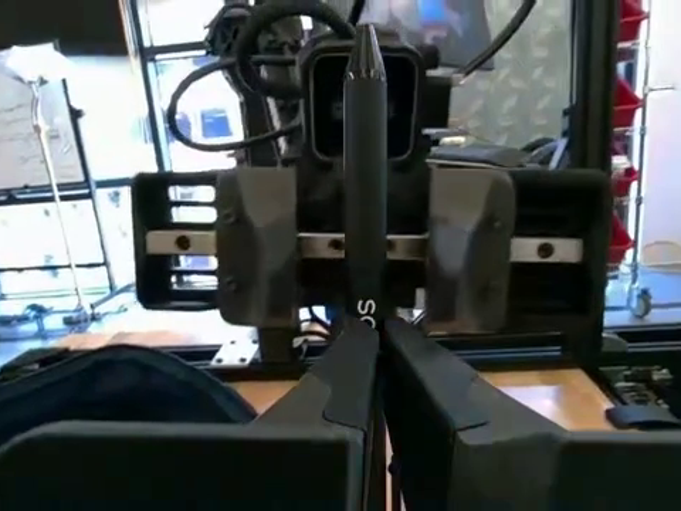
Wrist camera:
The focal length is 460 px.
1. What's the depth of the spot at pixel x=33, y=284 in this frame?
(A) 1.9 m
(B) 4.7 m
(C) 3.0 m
C
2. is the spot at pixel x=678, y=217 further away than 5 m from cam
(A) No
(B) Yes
A
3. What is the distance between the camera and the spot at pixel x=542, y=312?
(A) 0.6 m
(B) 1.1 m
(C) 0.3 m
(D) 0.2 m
D
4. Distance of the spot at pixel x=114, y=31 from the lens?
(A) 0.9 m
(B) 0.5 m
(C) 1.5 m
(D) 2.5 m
D
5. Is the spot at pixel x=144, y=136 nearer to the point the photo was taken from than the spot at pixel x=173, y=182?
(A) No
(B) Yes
A
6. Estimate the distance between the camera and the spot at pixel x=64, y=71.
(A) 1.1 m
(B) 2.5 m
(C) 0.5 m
B
